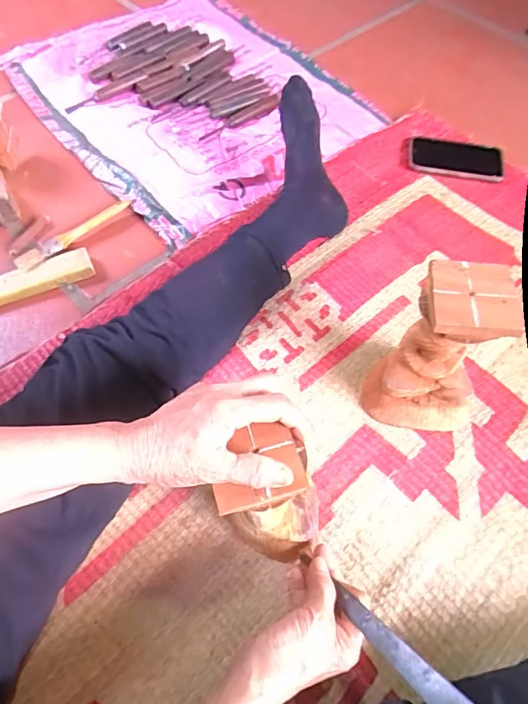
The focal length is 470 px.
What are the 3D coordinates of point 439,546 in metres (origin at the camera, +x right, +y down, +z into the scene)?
(0.178, 0.196, 0.476)

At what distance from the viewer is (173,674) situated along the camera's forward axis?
424 mm

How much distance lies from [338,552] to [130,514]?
218 mm

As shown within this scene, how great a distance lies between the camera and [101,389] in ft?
1.438

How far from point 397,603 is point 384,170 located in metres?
0.601

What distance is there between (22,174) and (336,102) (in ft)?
1.751

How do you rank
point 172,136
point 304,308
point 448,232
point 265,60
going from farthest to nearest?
point 265,60 > point 172,136 > point 448,232 > point 304,308

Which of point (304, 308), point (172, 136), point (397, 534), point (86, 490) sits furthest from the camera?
point (172, 136)

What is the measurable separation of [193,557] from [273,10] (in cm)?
113.1

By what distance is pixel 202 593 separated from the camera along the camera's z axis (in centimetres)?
46.0

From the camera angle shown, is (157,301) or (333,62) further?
(333,62)

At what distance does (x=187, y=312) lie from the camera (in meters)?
0.519

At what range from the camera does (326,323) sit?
1.978ft

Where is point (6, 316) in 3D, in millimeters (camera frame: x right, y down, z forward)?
(-336, -46, 616)

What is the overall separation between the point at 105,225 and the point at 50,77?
0.382 metres

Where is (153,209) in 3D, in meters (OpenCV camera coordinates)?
(-0.161, -0.208, 0.690)

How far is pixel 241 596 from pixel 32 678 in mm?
199

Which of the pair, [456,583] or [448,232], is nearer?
[456,583]

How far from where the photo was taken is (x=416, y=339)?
489 millimetres

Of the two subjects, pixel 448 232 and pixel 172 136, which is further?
pixel 172 136

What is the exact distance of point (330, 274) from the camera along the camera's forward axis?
63.4cm

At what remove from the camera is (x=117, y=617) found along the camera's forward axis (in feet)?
1.467

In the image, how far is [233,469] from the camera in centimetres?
33.4
